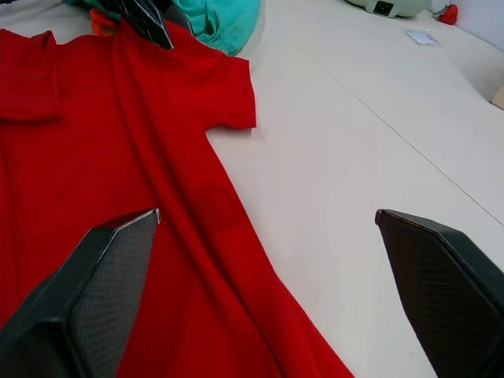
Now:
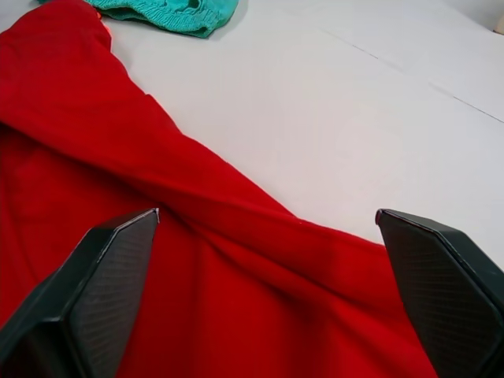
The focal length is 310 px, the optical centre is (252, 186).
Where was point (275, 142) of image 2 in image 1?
[258, 197]
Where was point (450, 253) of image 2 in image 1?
on the gripper
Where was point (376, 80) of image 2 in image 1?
[368, 141]
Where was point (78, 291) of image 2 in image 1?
on the gripper
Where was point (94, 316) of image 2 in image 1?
on the gripper
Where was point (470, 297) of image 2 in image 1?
on the gripper
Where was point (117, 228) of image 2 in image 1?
on the gripper
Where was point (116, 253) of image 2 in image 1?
on the gripper
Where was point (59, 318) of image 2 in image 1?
on the gripper
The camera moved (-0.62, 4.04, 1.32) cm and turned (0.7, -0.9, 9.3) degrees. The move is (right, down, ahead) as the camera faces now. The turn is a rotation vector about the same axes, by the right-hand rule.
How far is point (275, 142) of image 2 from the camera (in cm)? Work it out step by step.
Same point in image 1: (258, 197)
Lens distortion: small
Without the rotation = (258, 197) rotated by (-0.7, 0.9, -9.3) degrees = (265, 199)
Disparity in y = 199 - 142 = 57 px
Pixels from centre = 199 - 186 = 13 px
Depth = (focal length * move down - pixels from centre * move ahead) / disparity = (310 * 4.04 - 13 * 1.32) / 57 = (1252.4 - 17.16) / 57 = 1235.24 / 57 = 21.7 cm
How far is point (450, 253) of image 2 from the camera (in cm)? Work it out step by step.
Same point in image 1: it moves with the camera, so can't triangulate
Estimated depth: about 6.7 cm
